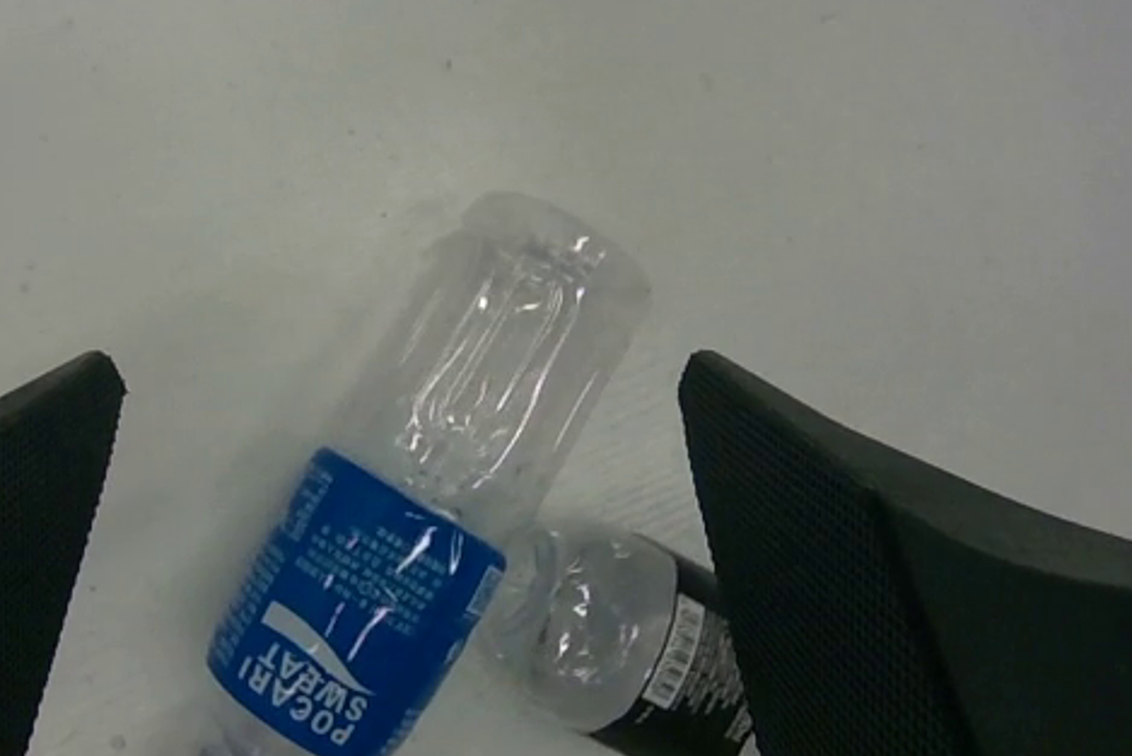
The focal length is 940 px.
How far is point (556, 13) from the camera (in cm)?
35.0
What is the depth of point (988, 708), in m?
0.071
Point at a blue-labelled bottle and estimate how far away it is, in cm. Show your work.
Position in the image: (363, 595)
Endpoints: (301, 483), (492, 590)
Size in the image = √((492 − 301)² + (590 − 483)²) = 219 px
Real size ≈ 6.2 cm
Distance from the camera = focal length × real size / size in the image = 940 × 6.2 / 219 = 26.6 cm
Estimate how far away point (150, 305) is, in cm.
30.6
